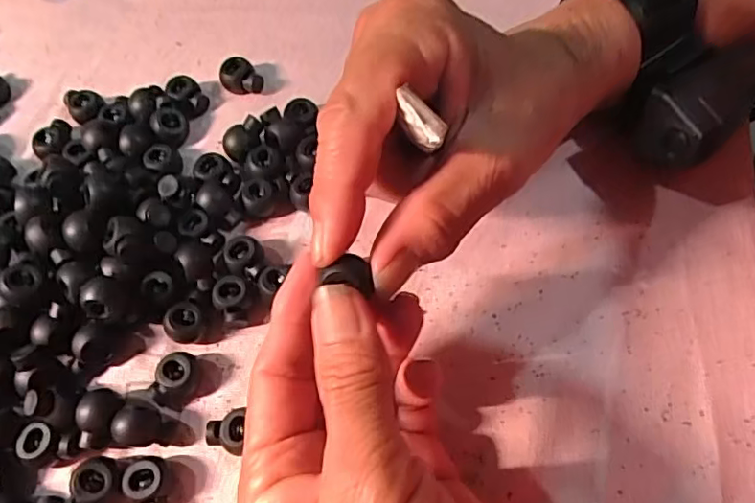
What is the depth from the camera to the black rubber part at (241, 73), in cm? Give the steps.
Edge pixels: (218, 78), (264, 78)
Actual size across the view ≈ 2.3 cm
Apparent size = 264 − 218 = 46 px
Focal length ≈ 570 px
Depth = focal length × actual size / apparent size = 570 × 2.3 / 46 = 28.5 cm
